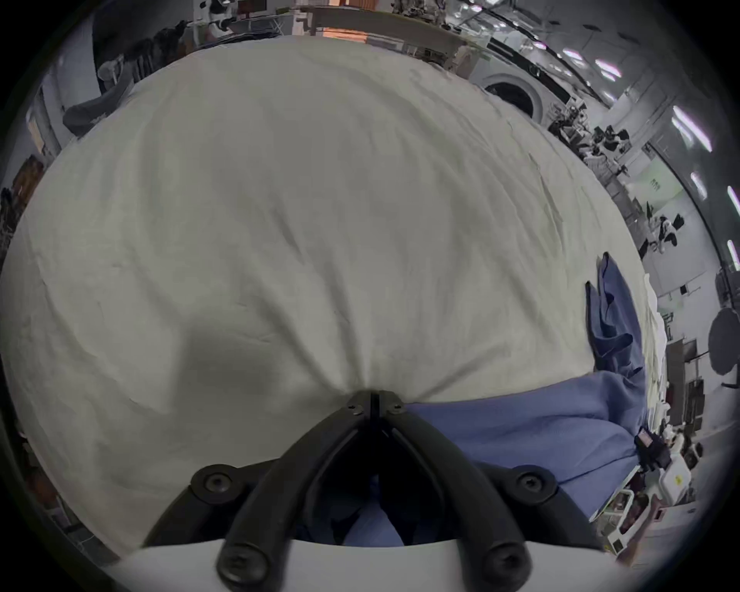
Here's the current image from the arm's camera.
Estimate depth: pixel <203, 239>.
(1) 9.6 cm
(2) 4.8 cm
(1) 9.6 cm

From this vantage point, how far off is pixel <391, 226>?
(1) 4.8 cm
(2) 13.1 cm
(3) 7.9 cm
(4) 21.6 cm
(2) 13.1 cm

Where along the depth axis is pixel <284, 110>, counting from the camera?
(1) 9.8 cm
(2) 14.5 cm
(2) 14.5 cm

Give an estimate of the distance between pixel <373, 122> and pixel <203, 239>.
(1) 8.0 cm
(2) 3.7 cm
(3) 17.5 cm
(3) 17.5 cm

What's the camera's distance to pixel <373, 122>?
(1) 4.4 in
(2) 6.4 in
(2) 6.4 in

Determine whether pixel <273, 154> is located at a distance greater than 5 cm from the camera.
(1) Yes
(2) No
(1) Yes

